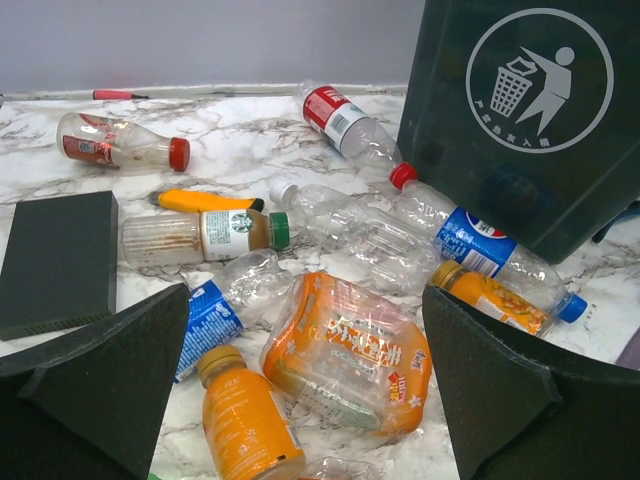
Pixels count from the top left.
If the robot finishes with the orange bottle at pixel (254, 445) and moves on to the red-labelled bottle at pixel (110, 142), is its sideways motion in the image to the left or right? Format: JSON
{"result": "left"}

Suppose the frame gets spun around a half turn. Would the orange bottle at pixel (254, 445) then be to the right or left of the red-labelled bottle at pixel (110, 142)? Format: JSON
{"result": "left"}

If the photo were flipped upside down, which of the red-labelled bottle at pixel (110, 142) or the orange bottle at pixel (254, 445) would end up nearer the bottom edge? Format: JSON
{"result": "the red-labelled bottle"}

